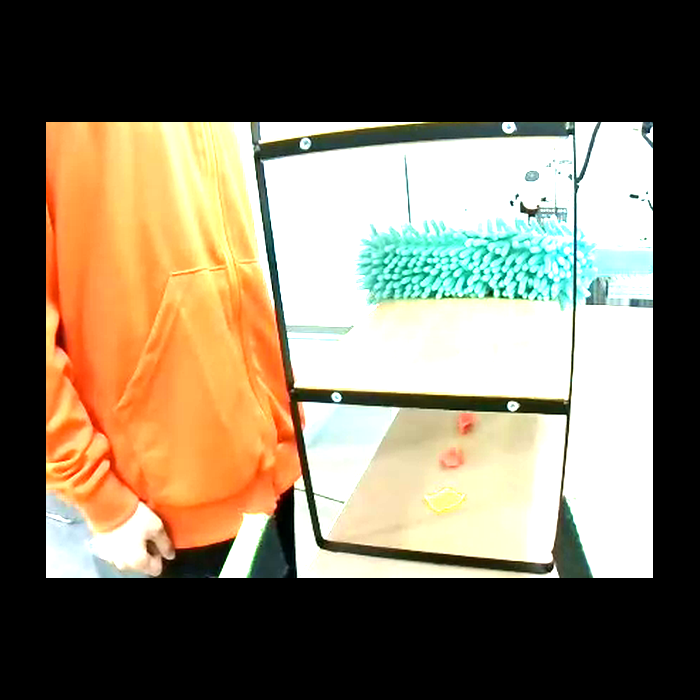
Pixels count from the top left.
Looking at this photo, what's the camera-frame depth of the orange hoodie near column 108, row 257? 18.9 in
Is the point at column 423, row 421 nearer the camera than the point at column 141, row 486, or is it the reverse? The point at column 141, row 486
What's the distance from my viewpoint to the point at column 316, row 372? 15.9 in
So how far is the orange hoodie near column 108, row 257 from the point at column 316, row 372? 10.2 in
